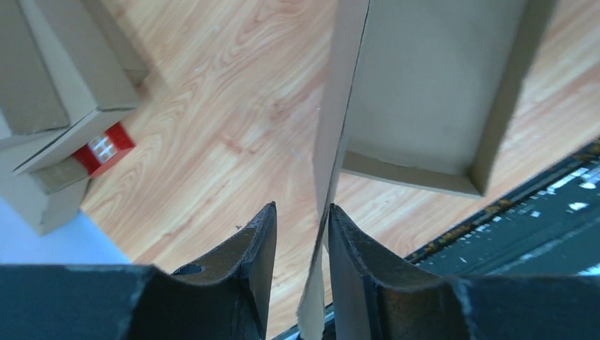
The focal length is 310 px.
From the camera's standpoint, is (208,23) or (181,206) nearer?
(208,23)

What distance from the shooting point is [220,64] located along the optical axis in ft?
1.380

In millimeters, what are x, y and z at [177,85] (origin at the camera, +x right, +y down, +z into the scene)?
(-186, -128, 444)

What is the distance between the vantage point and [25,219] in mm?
520

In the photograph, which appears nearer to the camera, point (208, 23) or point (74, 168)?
point (208, 23)

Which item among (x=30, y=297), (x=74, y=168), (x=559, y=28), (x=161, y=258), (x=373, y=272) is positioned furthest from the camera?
(x=161, y=258)

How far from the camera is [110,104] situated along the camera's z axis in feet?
1.164

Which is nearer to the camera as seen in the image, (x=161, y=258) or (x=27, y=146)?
(x=27, y=146)

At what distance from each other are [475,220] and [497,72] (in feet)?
0.608

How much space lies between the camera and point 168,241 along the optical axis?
0.531 meters

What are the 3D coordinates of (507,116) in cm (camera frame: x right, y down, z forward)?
(22.1, -6.2, 33.1)

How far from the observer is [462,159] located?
381mm

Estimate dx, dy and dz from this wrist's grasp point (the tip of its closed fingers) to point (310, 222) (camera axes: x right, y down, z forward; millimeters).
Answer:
(8, 56, 306)

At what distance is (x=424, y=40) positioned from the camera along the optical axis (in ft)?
1.163

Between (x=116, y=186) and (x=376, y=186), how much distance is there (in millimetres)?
437

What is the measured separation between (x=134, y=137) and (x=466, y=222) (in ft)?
1.675

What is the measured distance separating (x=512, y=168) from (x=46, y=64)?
0.556 m

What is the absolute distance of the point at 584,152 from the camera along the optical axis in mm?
349

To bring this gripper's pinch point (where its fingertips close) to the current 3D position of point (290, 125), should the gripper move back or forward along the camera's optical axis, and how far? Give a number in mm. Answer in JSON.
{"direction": "forward", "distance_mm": 272}

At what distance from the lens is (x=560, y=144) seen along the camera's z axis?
0.351 m

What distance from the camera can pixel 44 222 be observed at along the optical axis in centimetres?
49.9

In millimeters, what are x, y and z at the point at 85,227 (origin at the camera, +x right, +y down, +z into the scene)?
(-433, 108, 595)

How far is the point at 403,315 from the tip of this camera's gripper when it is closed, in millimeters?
103

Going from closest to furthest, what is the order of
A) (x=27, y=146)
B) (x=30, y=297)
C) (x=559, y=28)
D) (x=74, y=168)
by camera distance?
(x=30, y=297) → (x=559, y=28) → (x=27, y=146) → (x=74, y=168)

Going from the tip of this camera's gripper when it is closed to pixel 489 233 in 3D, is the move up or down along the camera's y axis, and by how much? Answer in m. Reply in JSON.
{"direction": "down", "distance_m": 0.062}

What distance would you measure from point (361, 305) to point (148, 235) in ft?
1.836

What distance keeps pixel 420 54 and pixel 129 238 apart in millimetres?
557
